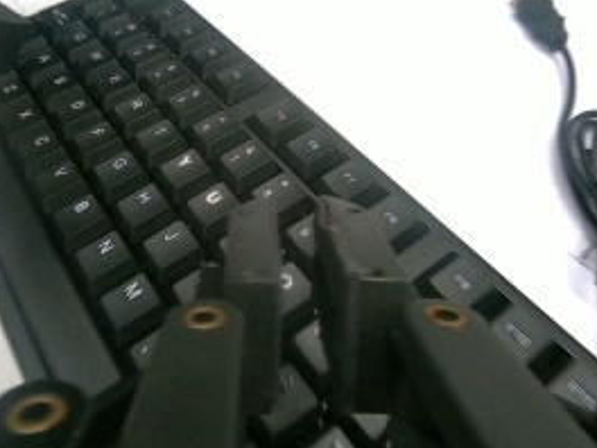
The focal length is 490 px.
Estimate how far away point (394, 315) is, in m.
0.076
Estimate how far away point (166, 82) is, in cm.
19.6
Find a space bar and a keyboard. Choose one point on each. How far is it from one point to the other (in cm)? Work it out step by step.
Space bar: pixel (73, 351), depth ≈ 13.6 cm
Keyboard: pixel (105, 148), depth ≈ 17.7 cm
Difference in the image plane ≈ 6.2 cm
Depth difference = 17.7 − 13.6 = 4.1 cm
Straight-line distance = √(difference in the image plane² + depth difference²) = √(6.2² + 4.1²) = 7.4 cm
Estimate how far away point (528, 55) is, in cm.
23.0
